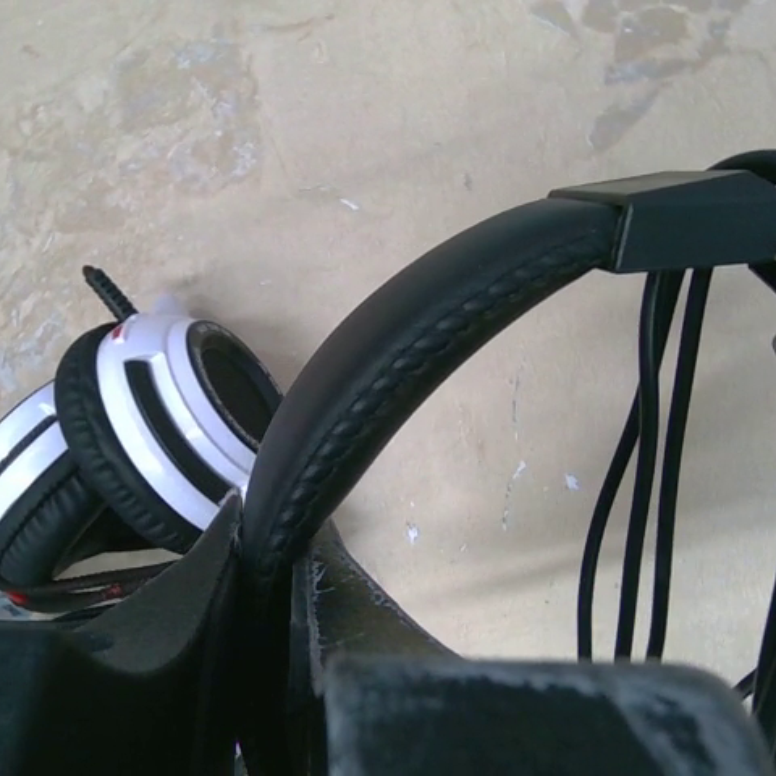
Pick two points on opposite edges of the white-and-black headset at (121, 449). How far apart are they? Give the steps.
Real span ≈ 12.2 cm
Endpoints: (36, 591), (200, 320)
Span in pixels = √((200 − 36)² + (591 − 320)²) = 317 px
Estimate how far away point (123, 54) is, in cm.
34.8
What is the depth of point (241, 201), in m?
0.331
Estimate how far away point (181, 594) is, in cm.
9.3
